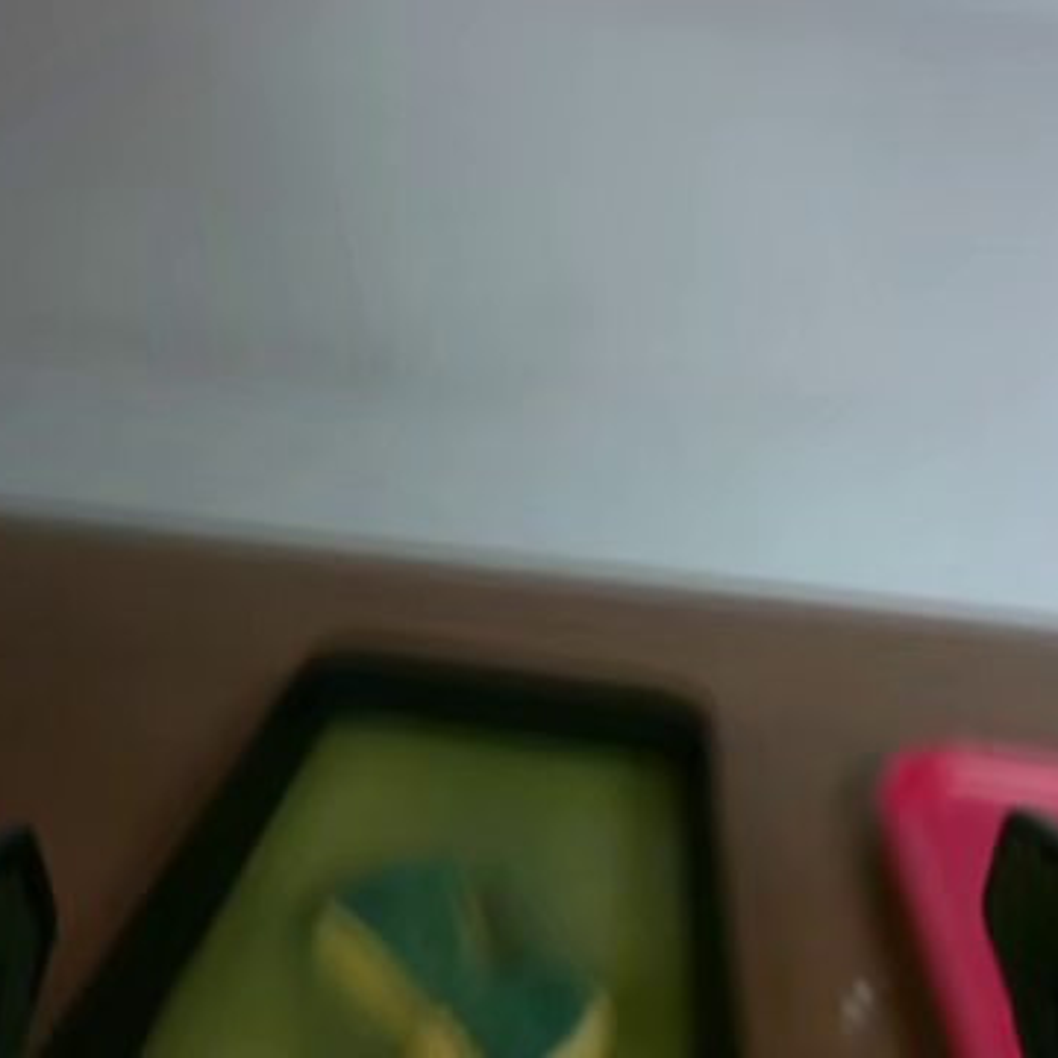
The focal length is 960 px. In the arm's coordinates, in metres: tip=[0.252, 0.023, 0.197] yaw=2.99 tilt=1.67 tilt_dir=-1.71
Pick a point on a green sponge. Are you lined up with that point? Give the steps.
Green sponge: at (448, 980)
Spot straight below the gripper: below the picture
Gap right in the picture ≈ -0.008 m
Gap up in the picture ≈ 0.152 m
Picture right, in the arm's axes = (cos(yaw), sin(yaw)) = (cos(2.99), sin(2.99)) = (-0.989, 0.151)
Picture up, in the arm's axes = (-sin(yaw), cos(yaw)) = (-0.151, -0.989)
Move = gap right × picture right + gap up × picture up = -0.008 × (-0.989, 0.151) + 0.152 × (-0.151, -0.989) = (-0.015, -0.152) m
Goal = tip + move = (0.252, 0.023) + (-0.015, -0.152) = (0.237, -0.129) m
Distance to move = √((-0.015)² + (-0.152)²) = 0.153 m
Lined up (within 0.02 m)? 0.153 ≥ 0.02, so no
